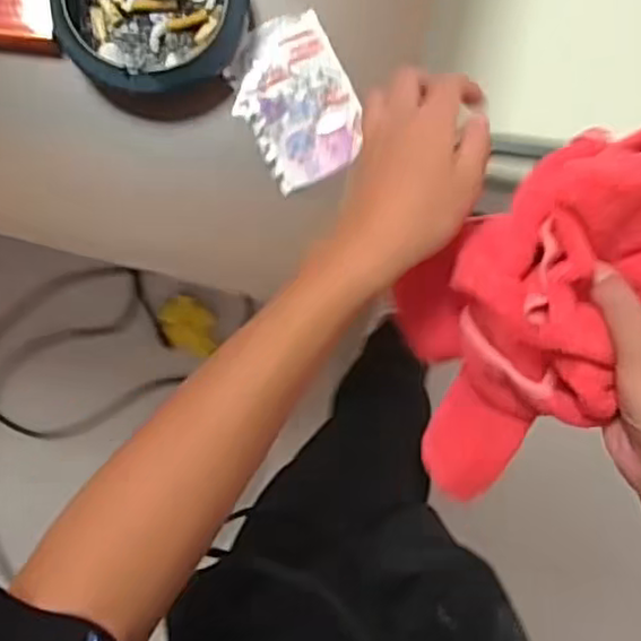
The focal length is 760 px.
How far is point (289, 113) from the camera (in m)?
0.576
